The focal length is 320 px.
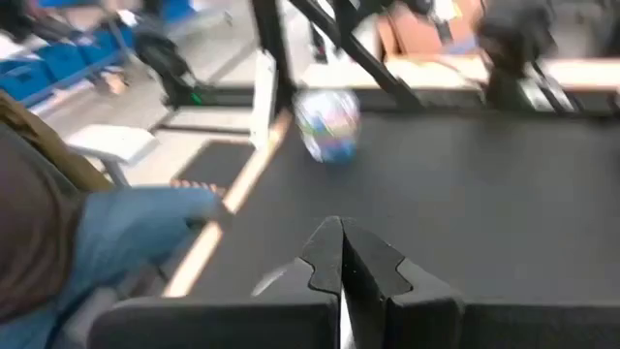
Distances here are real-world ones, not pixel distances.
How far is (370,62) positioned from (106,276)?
0.687 meters

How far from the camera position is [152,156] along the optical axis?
6.608 ft

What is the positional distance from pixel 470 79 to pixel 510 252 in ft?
1.203

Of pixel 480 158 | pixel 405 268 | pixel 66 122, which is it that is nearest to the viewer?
pixel 405 268

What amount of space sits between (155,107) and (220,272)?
276.2 centimetres

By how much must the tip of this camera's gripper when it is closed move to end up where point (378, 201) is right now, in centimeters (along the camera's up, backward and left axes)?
(-1.1, -27.5, -7.3)

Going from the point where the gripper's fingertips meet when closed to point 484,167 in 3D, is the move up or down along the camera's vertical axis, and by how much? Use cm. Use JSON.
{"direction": "up", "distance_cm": 3.1}

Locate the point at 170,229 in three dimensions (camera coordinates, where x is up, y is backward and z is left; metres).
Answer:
(-0.118, -0.708, 0.313)

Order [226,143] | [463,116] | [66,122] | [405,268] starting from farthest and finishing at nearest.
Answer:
[66,122], [226,143], [463,116], [405,268]

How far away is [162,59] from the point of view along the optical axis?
0.576 meters

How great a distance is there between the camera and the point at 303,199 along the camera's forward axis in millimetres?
405

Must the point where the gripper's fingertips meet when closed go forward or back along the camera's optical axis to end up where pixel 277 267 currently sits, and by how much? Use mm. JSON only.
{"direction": "forward", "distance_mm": 224}

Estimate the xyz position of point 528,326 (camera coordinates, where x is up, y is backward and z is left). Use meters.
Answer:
(-0.016, -0.034, -0.024)

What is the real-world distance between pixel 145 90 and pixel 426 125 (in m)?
3.184

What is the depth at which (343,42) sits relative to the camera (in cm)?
39.4

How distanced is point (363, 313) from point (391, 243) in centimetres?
27.5

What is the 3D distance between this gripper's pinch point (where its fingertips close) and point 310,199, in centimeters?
29.4

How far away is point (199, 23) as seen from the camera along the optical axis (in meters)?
3.676

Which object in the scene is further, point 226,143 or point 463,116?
point 226,143

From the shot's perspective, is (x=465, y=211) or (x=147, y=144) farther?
(x=147, y=144)

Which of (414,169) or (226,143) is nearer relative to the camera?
(414,169)

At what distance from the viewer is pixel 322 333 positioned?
34 mm

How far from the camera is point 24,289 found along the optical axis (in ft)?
1.809

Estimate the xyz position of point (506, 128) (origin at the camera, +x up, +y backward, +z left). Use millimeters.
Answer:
(71, -456, -288)

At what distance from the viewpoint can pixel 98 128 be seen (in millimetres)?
746

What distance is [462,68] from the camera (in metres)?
0.599

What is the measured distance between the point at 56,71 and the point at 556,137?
336.9 cm
